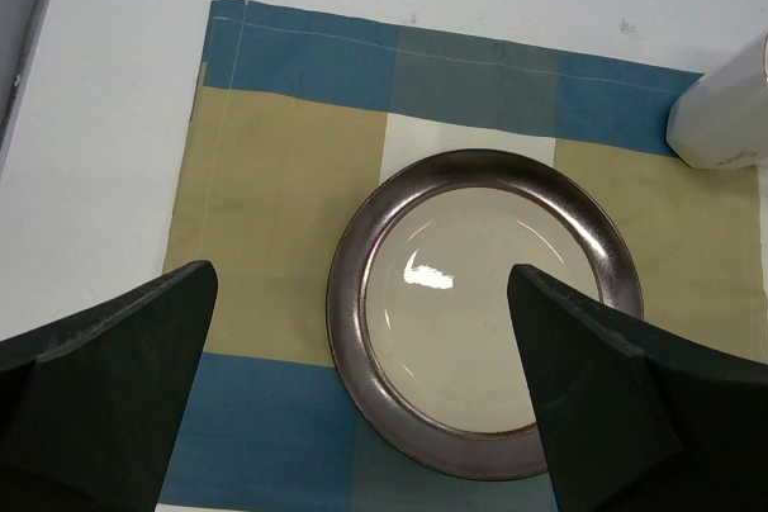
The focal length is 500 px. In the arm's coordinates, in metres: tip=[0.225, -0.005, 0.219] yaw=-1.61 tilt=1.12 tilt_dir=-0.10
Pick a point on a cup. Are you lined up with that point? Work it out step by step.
Cup: at (730, 122)
Where the gripper would land if lowered vertically: (338, 305)
Error right in the image ≈ 0.263 m
Error up in the image ≈ 0.124 m
Image right, in the arm's axes = (cos(yaw), sin(yaw)) = (cos(-1.61), sin(-1.61)) = (-0.039, -0.999)
Image up, in the arm's axes = (-sin(yaw), cos(yaw)) = (0.999, -0.039)
Move = error right · image right + error up · image up = 0.263 · (-0.039, -0.999) + 0.124 · (0.999, -0.039) = (0.114, -0.268) m
Target = tip + move = (0.225, -0.005) + (0.114, -0.268) = (0.339, -0.273) m
Distance to move = √(0.114² + (-0.268)²) = 0.291 m
Lined up (within 0.02 m)? 0.291 ≥ 0.02, so no
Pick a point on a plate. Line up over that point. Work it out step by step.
Plate: at (426, 354)
Where the gripper would land if lowered vertically: (338, 305)
Error right in the image ≈ 0.062 m
Error up in the image ≈ -0.032 m
Image right, in the arm's axes = (cos(yaw), sin(yaw)) = (cos(-1.61), sin(-1.61)) = (-0.039, -0.999)
Image up, in the arm's axes = (-sin(yaw), cos(yaw)) = (0.999, -0.039)
Move = error right · image right + error up · image up = 0.062 · (-0.039, -0.999) + (-0.032) · (0.999, -0.039) = (-0.034, -0.061) m
Target = tip + move = (0.225, -0.005) + (-0.034, -0.061) = (0.191, -0.066) m
Distance to move = √((-0.034)² + (-0.061)²) = 0.070 m
Lined up already (within 0.02 m)? 0.070 ≥ 0.02, so no
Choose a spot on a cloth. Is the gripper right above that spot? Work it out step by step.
Cloth: at (316, 105)
Where the gripper would land if lowered vertically: (338, 305)
Error right in the image ≈ -0.020 m
Error up in the image ≈ 0.152 m
Image right, in the arm's axes = (cos(yaw), sin(yaw)) = (cos(-1.61), sin(-1.61)) = (-0.039, -0.999)
Image up, in the arm's axes = (-sin(yaw), cos(yaw)) = (0.999, -0.039)
Move = error right · image right + error up · image up = -0.020 · (-0.039, -0.999) + 0.152 · (0.999, -0.039) = (0.153, 0.014) m
Target = tip + move = (0.225, -0.005) + (0.153, 0.014) = (0.378, 0.009) m
Distance to move = √(0.153² + 0.014²) = 0.154 m
Lined up (within 0.02 m)? 0.154 ≥ 0.02, so no
